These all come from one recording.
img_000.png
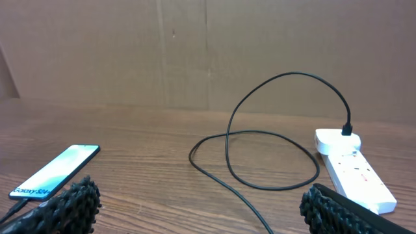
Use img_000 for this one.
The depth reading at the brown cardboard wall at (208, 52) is 23.8 in.
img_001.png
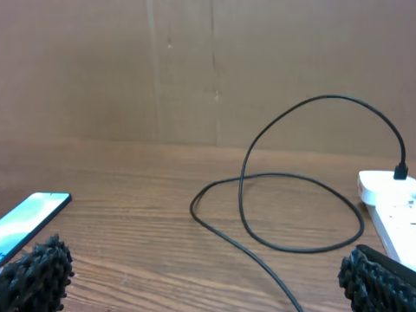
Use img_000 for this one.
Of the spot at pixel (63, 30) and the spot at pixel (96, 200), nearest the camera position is the spot at pixel (96, 200).
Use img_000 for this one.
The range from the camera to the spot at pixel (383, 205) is 11.3 in.
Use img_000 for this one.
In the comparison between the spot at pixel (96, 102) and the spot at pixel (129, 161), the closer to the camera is the spot at pixel (129, 161).
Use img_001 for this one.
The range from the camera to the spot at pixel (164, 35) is 23.8 in.
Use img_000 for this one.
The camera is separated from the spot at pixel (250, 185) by 14.0 in.
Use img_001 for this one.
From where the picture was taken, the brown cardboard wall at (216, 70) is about 23.7 in away.
